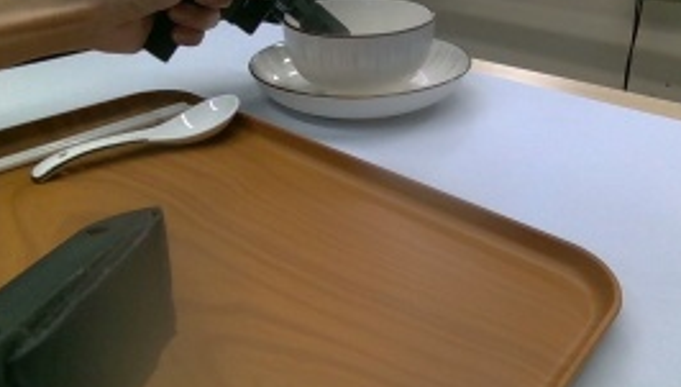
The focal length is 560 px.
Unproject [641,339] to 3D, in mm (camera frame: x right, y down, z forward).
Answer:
(123, 60, 218)

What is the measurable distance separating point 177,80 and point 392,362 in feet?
1.240

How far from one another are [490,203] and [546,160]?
0.070 m

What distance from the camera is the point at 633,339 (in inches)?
8.60

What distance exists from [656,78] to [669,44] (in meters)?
0.092

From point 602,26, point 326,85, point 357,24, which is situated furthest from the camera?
point 602,26

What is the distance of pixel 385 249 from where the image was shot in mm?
272

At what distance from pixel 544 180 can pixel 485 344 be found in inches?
5.93

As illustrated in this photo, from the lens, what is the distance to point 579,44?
151.0 centimetres

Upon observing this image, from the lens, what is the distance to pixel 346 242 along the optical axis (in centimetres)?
27.9

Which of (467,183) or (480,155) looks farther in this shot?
(480,155)

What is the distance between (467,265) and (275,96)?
215 mm

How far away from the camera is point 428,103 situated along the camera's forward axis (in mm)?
403

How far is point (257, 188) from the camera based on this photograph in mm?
329

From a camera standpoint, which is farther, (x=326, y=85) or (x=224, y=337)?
(x=326, y=85)

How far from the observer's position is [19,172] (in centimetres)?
36.0

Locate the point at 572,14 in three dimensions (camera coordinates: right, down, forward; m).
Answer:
(0.646, -0.500, 1.494)

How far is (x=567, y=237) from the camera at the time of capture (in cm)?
28.1

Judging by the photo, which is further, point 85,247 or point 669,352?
point 669,352

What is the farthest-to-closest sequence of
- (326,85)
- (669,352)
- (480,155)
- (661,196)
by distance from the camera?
(326,85)
(480,155)
(661,196)
(669,352)

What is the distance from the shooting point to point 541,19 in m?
1.557

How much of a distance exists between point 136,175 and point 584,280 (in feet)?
0.853

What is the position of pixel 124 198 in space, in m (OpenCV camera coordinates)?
(-0.121, 0.003, 0.324)
